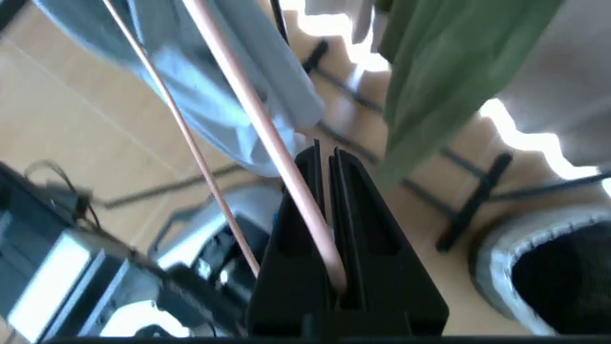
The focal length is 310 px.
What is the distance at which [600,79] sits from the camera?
0.67m

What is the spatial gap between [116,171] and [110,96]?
30.6 cm

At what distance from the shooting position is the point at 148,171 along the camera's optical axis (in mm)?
1176

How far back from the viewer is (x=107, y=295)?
0.40 metres

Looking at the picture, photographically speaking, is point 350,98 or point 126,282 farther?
point 350,98

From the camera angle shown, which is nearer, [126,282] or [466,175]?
[126,282]

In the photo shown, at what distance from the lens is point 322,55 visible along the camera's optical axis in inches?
41.49

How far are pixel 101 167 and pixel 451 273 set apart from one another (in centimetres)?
131.4

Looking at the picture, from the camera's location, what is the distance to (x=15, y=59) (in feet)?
4.28

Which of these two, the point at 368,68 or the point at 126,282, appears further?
the point at 368,68

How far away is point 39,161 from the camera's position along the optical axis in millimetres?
1250

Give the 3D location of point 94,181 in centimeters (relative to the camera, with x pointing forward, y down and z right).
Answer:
(120.7, 3.1, -81.1)

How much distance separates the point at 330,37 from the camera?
1048 mm

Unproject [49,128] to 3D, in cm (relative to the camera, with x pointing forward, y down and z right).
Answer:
(125.7, -18.2, -103.0)

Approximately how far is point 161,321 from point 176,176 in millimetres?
834

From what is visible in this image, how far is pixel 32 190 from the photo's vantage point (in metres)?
0.42

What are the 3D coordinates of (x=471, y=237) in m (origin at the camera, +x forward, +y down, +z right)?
(0.954, 0.200, 0.527)

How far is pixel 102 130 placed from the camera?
4.005ft

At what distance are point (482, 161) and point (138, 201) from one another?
121.3cm

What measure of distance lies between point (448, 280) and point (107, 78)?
4.754 ft

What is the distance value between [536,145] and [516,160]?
73mm
